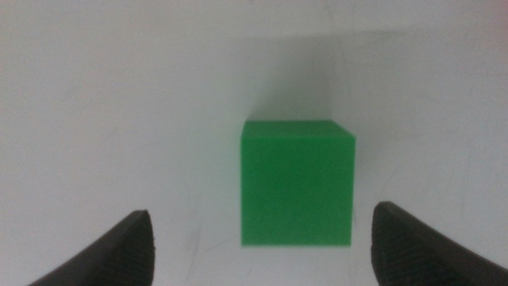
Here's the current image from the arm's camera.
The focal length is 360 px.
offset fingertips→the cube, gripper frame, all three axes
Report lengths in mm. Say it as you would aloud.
fourteen millimetres right, then one millimetre up, then thirty-seven millimetres forward

